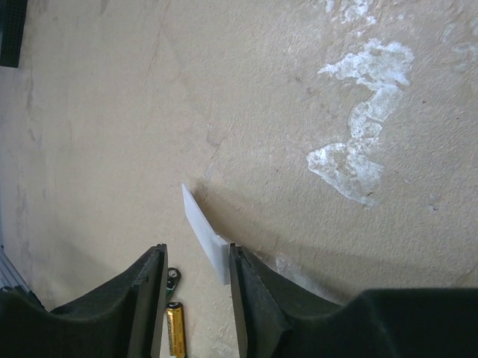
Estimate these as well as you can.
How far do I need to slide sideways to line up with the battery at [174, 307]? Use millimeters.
17 to the left
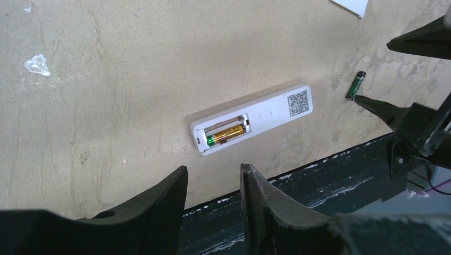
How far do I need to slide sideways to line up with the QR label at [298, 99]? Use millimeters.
89 to the right
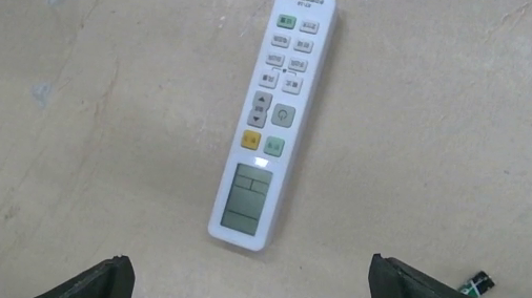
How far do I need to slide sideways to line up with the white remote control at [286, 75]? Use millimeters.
19 to the right
